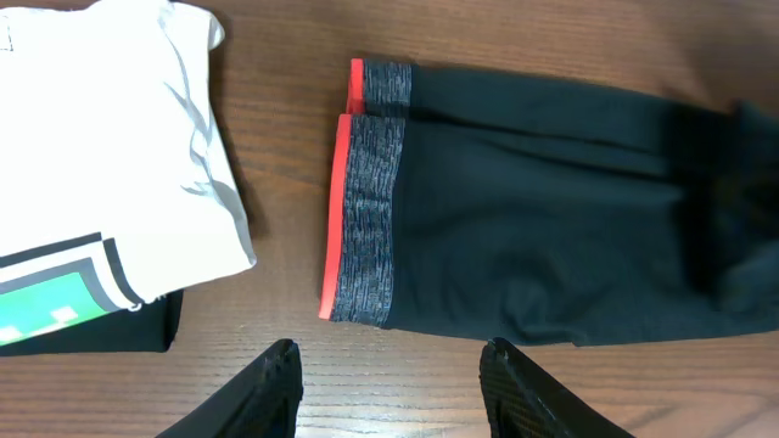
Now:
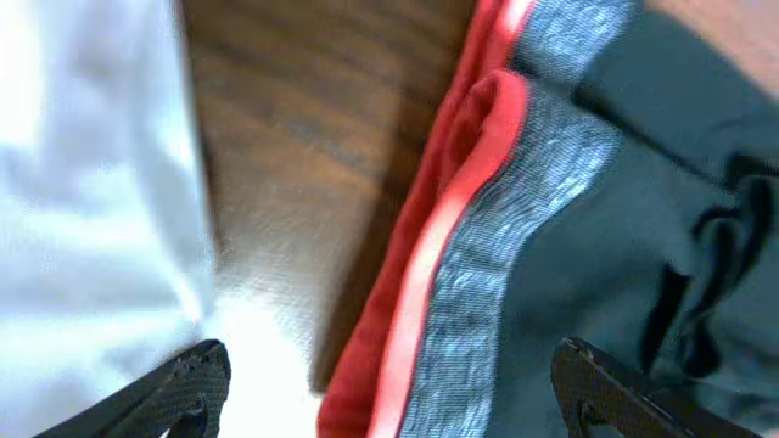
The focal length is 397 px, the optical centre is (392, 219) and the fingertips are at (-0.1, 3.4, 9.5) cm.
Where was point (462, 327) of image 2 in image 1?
[365, 227]
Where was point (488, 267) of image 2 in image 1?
[374, 199]
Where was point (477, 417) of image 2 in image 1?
[385, 271]
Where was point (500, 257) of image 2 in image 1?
[381, 194]
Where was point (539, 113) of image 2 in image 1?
[358, 122]
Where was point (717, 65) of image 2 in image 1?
[506, 80]
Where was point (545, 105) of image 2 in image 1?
[362, 119]
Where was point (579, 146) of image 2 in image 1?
[386, 129]
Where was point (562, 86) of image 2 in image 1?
[400, 113]
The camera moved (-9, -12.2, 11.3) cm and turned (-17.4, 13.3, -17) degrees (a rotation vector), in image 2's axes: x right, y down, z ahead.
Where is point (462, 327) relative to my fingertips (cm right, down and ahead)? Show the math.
Match in image 1: (365, 227)
Lens distortion: small
Corrected for the turn = (365, 227) rotated by (17.4, -13.3, 17) degrees = (284, 78)
Disparity in y = 78 - 327 = -249 px
Pixels from centre = 78 - 219 = -141 px
Depth = (focal length * move down - pixels from centre * move ahead) / disparity = (397 * (-12.2) - (-141) * 11.3) / (-249) = (-4843.4 - (-1593.3)) / (-249) = -3250.1 / (-249) = 13.1 cm
Right of the camera = (x - centre x) * depth / focal length = (462 - 392) * 13.1 / 397 = 2.3 cm
Down from the camera = (y - centre y) * depth / focal length = (327 - 219) * 13.1 / 397 = 3.6 cm
From the fingertips = (right, down, depth) - fingertips = (2.3, 3.6, 13.1) - (-0.1, 3.4, 9.5) = (2.4, 0.2, 3.6) cm
Between the fingers? no
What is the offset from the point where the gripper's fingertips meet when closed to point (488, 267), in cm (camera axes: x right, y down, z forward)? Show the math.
Match in image 1: (374, 199)
Lens distortion: small
Corrected for the turn = (374, 199) rotated by (17.4, -13.3, 17) degrees = (302, 51)
Disparity in y = 51 - 267 = -216 px
Pixels from centre = 51 - 219 = -168 px
Depth = (focal length * move down - pixels from centre * move ahead) / disparity = (397 * (-12.2) - (-168) * 11.3) / (-216) = (-4843.4 - (-1898.4)) / (-216) = -2945 / (-216) = 13.6 cm
Right of the camera = (x - centre x) * depth / focal length = (488 - 392) * 13.6 / 397 = 3.3 cm
Down from the camera = (y - centre y) * depth / focal length = (267 - 219) * 13.6 / 397 = 1.6 cm
From the fingertips = (right, down, depth) - fingertips = (3.3, 1.6, 13.6) - (-0.1, 3.4, 9.5) = (3.4, -1.8, 4.1) cm
Between the fingers? no
